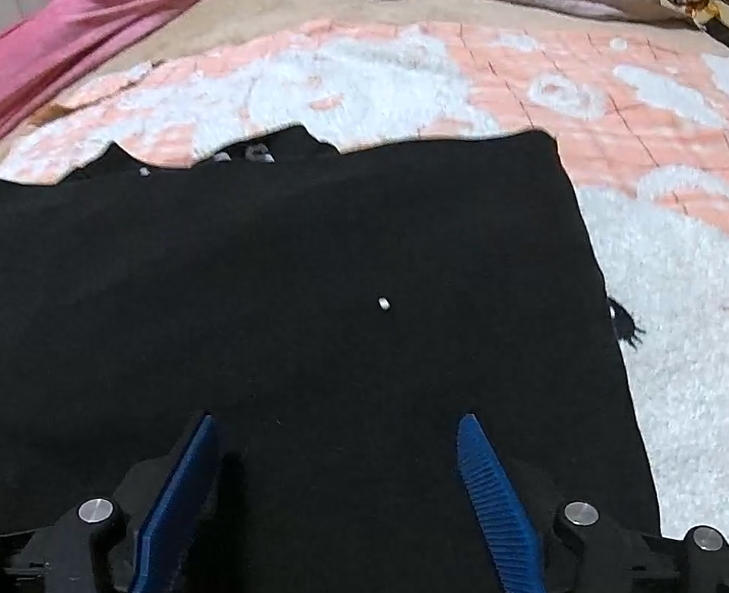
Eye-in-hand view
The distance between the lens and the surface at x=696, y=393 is 14.6 cm.
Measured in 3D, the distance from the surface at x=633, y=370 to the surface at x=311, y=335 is 12.4 cm.
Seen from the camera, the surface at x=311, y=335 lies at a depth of 15.4 cm.
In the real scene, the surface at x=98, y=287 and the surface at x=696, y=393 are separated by 25.4 cm, point to point.
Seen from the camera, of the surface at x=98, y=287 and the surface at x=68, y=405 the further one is the surface at x=98, y=287.
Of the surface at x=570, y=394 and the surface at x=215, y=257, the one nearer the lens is the surface at x=570, y=394.
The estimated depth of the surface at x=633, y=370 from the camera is 16.0 cm.
